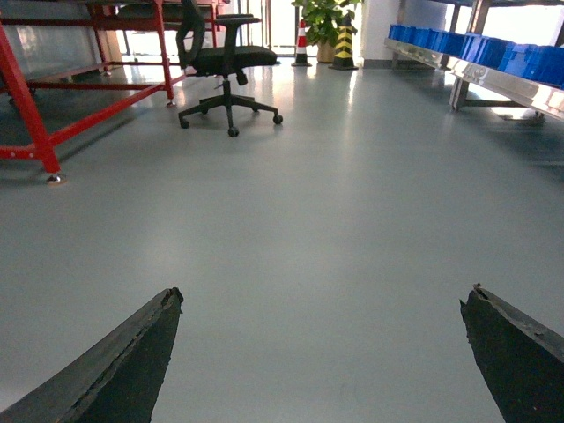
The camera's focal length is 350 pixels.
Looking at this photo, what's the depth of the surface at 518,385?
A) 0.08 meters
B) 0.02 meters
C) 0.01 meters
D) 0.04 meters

A

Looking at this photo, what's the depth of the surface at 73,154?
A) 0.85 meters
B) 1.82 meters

B

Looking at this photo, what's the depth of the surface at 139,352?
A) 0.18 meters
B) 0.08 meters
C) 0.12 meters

B

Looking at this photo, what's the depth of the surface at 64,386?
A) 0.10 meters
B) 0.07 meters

B

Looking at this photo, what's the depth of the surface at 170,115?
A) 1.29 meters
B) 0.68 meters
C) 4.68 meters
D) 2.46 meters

D

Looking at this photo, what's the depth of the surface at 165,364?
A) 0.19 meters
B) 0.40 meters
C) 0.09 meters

C

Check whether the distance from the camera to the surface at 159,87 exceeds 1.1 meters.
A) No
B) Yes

B

